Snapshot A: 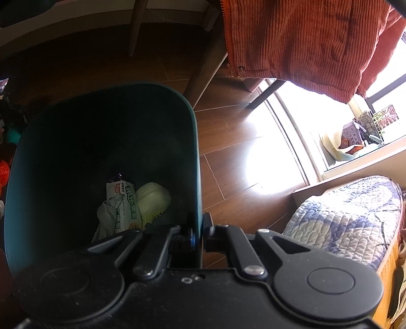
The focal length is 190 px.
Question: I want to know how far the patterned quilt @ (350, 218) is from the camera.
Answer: 7.6 inches

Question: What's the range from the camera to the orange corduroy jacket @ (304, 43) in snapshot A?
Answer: 6.1 inches

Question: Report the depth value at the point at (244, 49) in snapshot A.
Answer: 7.8 inches

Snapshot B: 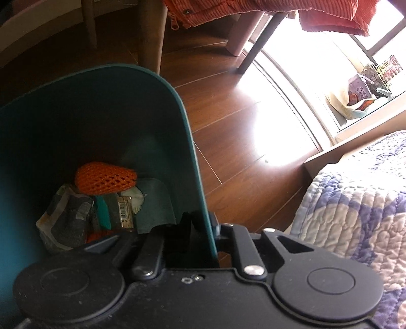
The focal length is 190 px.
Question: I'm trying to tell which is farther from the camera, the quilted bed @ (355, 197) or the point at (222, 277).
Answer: The quilted bed @ (355, 197)

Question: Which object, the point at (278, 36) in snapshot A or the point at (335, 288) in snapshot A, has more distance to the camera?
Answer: The point at (278, 36) in snapshot A

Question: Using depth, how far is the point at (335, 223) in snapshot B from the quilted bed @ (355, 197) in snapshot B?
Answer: 1.4 inches

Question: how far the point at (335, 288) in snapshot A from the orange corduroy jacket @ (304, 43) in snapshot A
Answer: 9.4 inches

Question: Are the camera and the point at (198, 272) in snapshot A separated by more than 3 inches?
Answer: No

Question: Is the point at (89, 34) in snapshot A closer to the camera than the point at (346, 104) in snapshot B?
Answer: Yes

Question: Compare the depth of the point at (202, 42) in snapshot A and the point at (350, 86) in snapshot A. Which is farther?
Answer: The point at (202, 42) in snapshot A

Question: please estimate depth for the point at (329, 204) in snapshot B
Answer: 6.8 inches

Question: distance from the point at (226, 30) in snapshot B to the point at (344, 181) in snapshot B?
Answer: 33.4 inches

